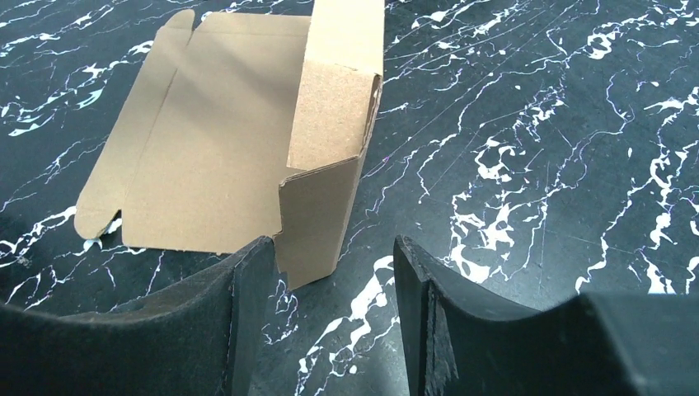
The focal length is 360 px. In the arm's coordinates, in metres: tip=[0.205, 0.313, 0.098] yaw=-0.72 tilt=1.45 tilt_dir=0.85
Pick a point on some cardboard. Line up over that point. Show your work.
Cardboard: at (229, 164)
Spot straight below the gripper: (339, 305)
Error right in the image ~ -0.084 m
Error up in the image ~ 0.107 m
Image right, in the arm's axes = (cos(yaw), sin(yaw)) = (cos(-0.72), sin(-0.72)) = (0.752, -0.659)
Image up, in the arm's axes = (-sin(yaw), cos(yaw)) = (0.659, 0.752)
Move = error right * image right + error up * image up = -0.084 * (0.752, -0.659) + 0.107 * (0.659, 0.752) = (0.007, 0.136) m
New position = tip + move = (0.205, 0.313) + (0.007, 0.136) = (0.212, 0.449) m
Distance to move = sqrt(0.007**2 + 0.136**2) = 0.136 m
Already lined up (within 0.02 m)? 0.136 >= 0.02, so no
